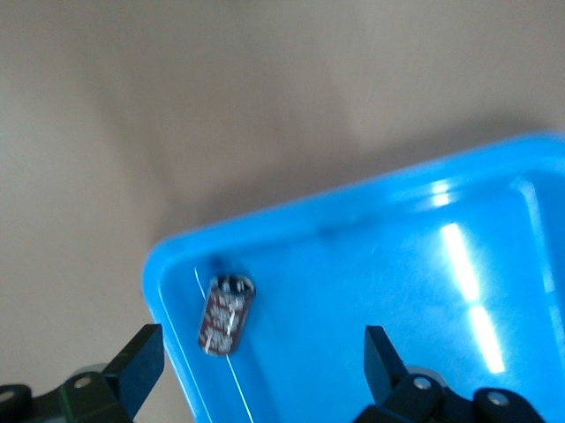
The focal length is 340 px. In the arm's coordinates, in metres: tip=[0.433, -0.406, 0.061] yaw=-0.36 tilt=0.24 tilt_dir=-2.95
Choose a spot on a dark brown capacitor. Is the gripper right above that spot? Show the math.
Dark brown capacitor: at (230, 295)
Where the gripper would land: (290, 287)
Offset right in the picture ≈ -0.034 m
Offset up in the picture ≈ 0.001 m
Picture right, in the arm's axes = (cos(yaw), sin(yaw)) = (cos(-0.36), sin(-0.36)) = (0.936, -0.352)
Picture up, in the arm's axes = (-sin(yaw), cos(yaw)) = (0.352, 0.936)
Move = offset right · picture right + offset up · picture up = -0.034 · (0.936, -0.352) + 0.001 · (0.352, 0.936) = (-0.031, 0.013) m
New position = tip + move = (0.433, -0.406) + (-0.031, 0.013) = (0.402, -0.393) m
Length of the move = √((-0.031)² + 0.013²) = 0.034 m
Lined up (within 0.02 m)? 0.034 ≥ 0.02, so no
